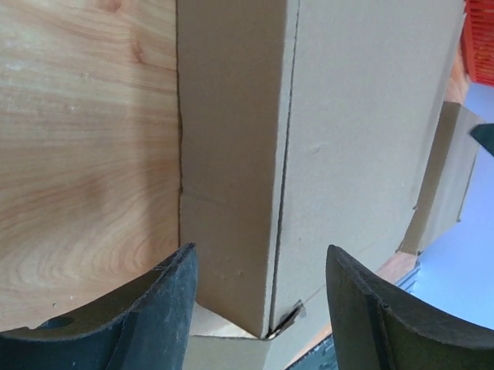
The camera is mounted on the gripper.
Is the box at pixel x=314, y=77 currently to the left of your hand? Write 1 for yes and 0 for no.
0
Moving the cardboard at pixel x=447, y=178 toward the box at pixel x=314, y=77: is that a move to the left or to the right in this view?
left
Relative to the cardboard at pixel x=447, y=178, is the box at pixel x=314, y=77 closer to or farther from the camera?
closer
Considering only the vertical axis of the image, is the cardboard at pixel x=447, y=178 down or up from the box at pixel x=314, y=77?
down
